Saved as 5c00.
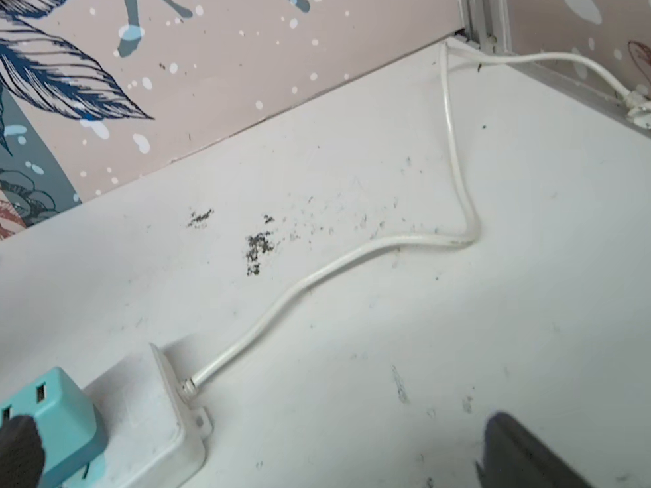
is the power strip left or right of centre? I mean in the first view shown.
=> left
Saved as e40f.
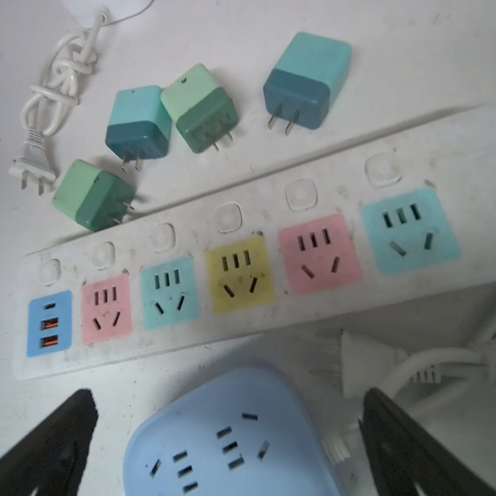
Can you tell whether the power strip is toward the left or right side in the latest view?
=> right
